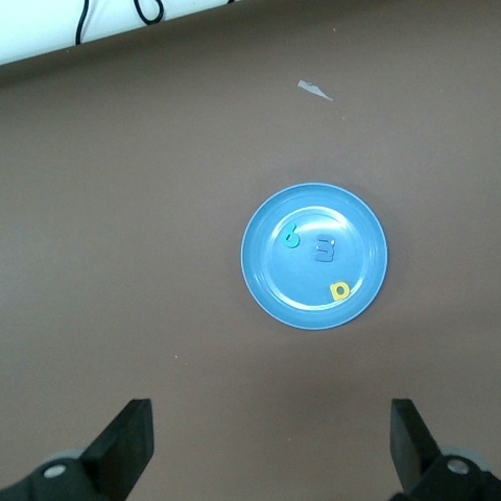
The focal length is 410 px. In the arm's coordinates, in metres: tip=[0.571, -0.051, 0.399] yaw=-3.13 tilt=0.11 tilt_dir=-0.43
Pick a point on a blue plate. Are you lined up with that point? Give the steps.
Blue plate: pixel (314, 251)
Spot straight below the gripper: (320, 288)
Error right in the picture ≈ -0.007 m
Error up in the picture ≈ 0.051 m
Picture right, in the arm's axes = (cos(yaw), sin(yaw)) = (cos(-3.13), sin(-3.13)) = (-1.000, -0.012)
Picture up, in the arm's axes = (-sin(yaw), cos(yaw)) = (0.012, -1.000)
Move = error right × picture right + error up × picture up = -0.007 × (-1.000, -0.012) + 0.051 × (0.012, -1.000) = (0.008, -0.051) m
Target = tip + move = (0.571, -0.051) + (0.008, -0.051) = (0.579, -0.102) m
Distance to move = √(0.008² + (-0.051)²) = 0.052 m
Lined up (within 0.02 m)? 0.052 ≥ 0.02, so no
